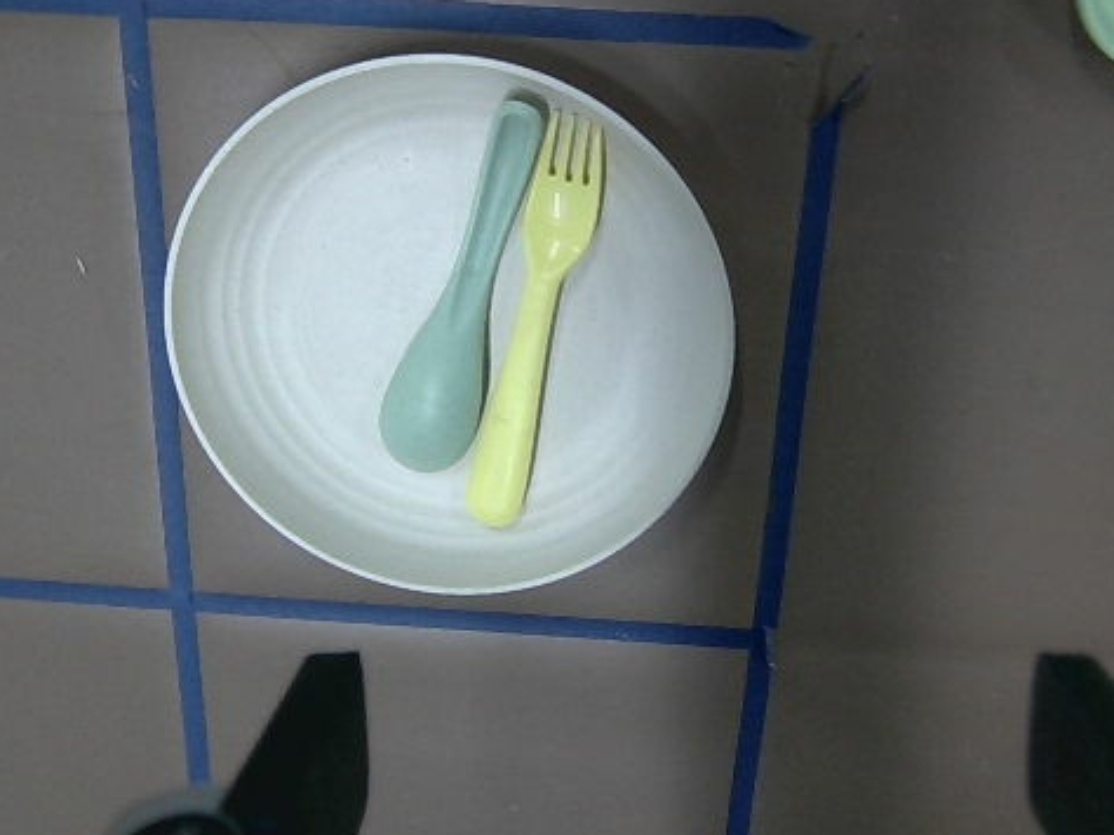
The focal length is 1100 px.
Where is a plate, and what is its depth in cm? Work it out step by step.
Location: (320, 231)
Edge pixels: (165, 323), (732, 323)
Apparent size = 732 − 165 = 567 px
True size ≈ 20.7 cm
Distance from the camera = focal length × true size / apparent size = 1100 × 20.7 / 567 = 40.2 cm
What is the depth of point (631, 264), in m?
0.407
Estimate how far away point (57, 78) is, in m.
0.391
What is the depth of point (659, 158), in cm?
37.0
